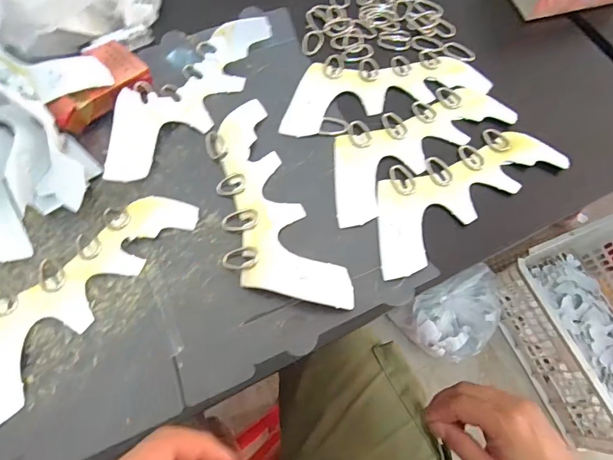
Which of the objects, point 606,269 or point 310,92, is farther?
point 606,269

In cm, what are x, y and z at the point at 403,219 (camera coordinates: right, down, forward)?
(8.6, -0.9, 36.2)

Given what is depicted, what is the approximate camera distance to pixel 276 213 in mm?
361

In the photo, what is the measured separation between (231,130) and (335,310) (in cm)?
19.4

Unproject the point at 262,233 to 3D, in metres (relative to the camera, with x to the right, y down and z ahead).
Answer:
(-0.038, 0.003, 0.348)

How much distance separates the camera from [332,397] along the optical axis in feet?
1.542

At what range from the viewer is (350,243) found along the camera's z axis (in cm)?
35.6

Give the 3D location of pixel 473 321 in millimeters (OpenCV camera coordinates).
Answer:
(397, 216, 962)

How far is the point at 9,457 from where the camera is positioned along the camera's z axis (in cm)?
28.6

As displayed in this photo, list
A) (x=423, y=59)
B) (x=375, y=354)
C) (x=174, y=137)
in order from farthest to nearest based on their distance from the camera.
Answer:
(x=375, y=354) → (x=423, y=59) → (x=174, y=137)

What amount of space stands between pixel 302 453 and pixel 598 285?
1028mm

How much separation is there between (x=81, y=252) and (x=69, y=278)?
0.074 feet

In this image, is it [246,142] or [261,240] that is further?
[246,142]

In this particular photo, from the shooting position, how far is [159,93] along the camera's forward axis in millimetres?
407

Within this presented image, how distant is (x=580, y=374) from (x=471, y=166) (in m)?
0.729

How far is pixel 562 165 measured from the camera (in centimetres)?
38.4

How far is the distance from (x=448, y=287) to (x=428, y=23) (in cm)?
66.6

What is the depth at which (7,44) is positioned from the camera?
36.6 centimetres

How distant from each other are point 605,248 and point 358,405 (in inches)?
36.36

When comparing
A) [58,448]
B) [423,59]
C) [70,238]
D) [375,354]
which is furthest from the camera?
[375,354]

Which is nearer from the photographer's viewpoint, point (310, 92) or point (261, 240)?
point (261, 240)

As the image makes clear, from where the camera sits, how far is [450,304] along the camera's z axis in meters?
0.966

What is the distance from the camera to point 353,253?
352mm
